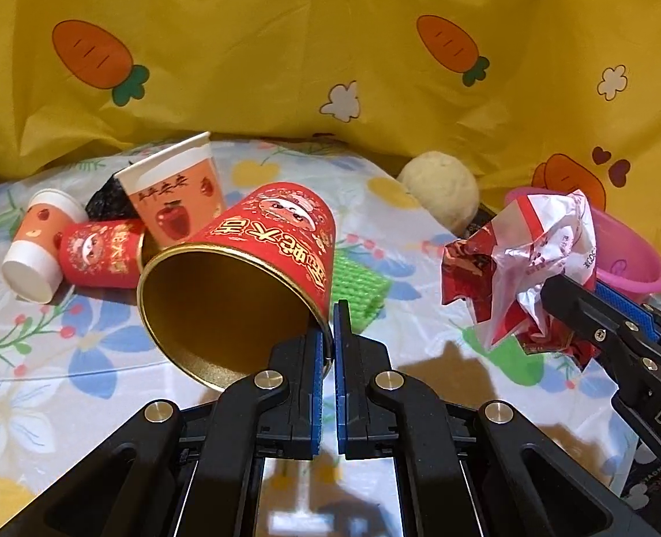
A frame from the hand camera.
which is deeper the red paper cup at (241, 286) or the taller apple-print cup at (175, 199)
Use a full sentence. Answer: As for the red paper cup at (241, 286) and the taller apple-print cup at (175, 199), the farther away is the taller apple-print cup.
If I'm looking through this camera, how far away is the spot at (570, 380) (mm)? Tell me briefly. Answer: The depth of the spot at (570, 380) is 251 millimetres.
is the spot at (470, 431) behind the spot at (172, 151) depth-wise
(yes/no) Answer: No
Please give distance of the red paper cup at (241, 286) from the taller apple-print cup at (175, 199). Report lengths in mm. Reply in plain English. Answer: Straight-line distance, the red paper cup at (241, 286) to the taller apple-print cup at (175, 199): 82 millimetres.
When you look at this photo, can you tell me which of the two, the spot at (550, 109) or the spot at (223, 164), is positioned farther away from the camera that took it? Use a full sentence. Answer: Of the spot at (550, 109) and the spot at (223, 164), the one with the larger depth is the spot at (550, 109).
